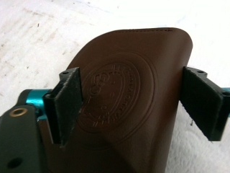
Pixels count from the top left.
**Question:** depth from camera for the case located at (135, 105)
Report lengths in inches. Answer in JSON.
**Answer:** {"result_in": 3.4}

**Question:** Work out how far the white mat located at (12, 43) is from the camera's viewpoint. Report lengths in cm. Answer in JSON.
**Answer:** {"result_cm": 17.2}

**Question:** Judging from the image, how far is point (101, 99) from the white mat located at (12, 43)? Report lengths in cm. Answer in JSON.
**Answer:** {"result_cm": 13.8}

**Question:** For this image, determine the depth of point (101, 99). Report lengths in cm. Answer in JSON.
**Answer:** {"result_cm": 9.8}

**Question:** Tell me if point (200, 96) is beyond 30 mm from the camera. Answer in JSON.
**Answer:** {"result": true}

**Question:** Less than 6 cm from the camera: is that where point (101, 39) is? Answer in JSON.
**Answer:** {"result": false}

